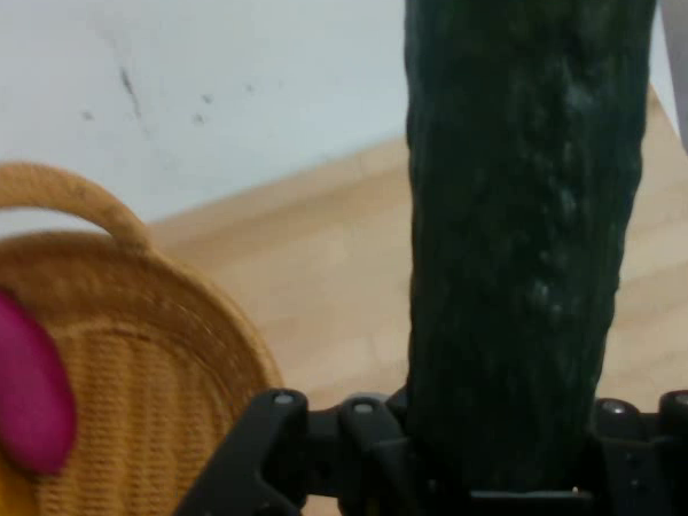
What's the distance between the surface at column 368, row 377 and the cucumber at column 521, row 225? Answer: Approx. 33 centimetres.
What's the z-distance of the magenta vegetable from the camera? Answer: Approx. 38 centimetres.
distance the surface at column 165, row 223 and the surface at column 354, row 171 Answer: Approx. 13 centimetres.
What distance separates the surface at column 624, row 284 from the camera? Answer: Approx. 43 centimetres.
